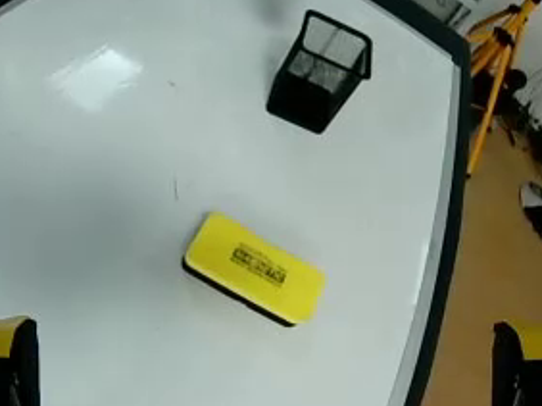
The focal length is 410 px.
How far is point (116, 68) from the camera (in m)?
0.40
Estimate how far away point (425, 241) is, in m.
0.42
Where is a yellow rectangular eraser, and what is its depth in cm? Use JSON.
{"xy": [227, 256], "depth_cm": 30.5}
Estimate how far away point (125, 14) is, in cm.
45.5
